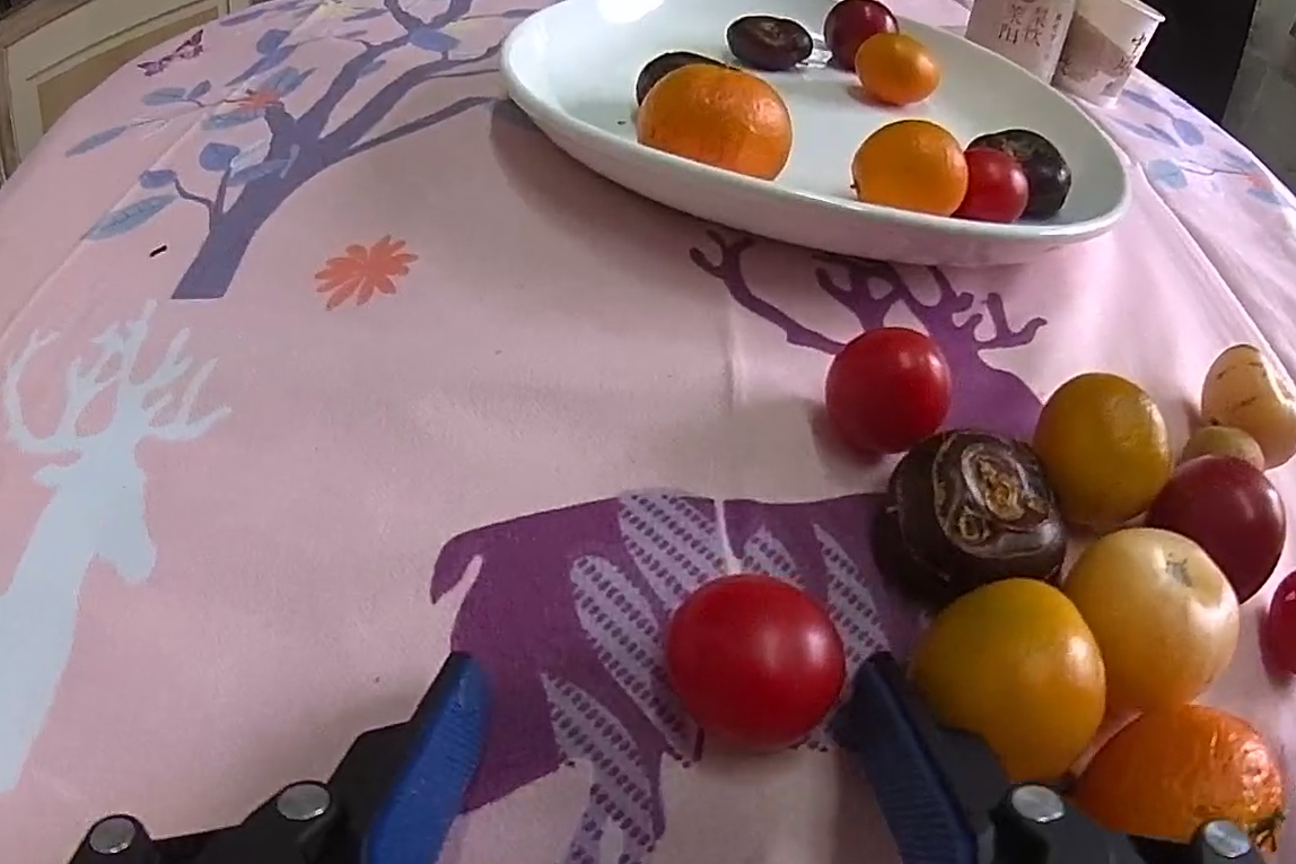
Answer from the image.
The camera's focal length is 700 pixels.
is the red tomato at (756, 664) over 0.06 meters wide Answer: No
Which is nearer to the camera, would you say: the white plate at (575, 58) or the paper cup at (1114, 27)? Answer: The white plate
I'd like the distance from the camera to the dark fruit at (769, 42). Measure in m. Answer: 0.272 meters
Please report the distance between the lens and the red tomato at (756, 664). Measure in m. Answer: 0.107 meters
